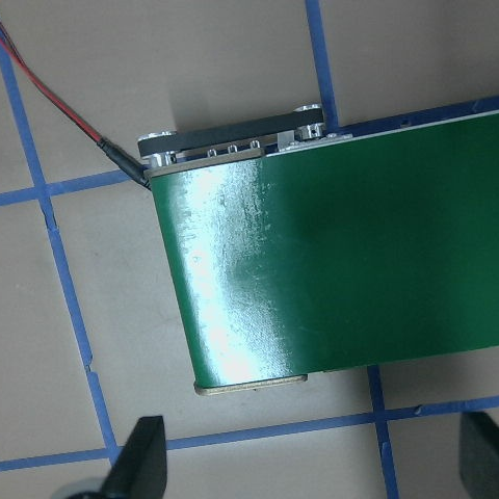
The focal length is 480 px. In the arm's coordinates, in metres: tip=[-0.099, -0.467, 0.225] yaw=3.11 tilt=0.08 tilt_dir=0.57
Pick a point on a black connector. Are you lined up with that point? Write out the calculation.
Black connector: at (114, 153)
Going straight down, the gripper lands at: (307, 298)
Error right in the image ≈ -0.149 m
Error up in the image ≈ 0.101 m
Image right, in the arm's axes = (cos(yaw), sin(yaw)) = (cos(3.11), sin(3.11)) = (-1.000, 0.032)
Image up, in the arm's axes = (-sin(yaw), cos(yaw)) = (-0.032, -1.000)
Move = error right × image right + error up × image up = -0.149 × (-1.000, 0.032) + 0.101 × (-0.032, -1.000) = (0.146, -0.106) m
Target = tip + move = (-0.099, -0.467) + (0.146, -0.106) = (0.047, -0.573) m
Distance to move = √(0.146² + (-0.106)²) = 0.180 m
Lined up (within 0.02 m)? 0.180 ≥ 0.02, so no
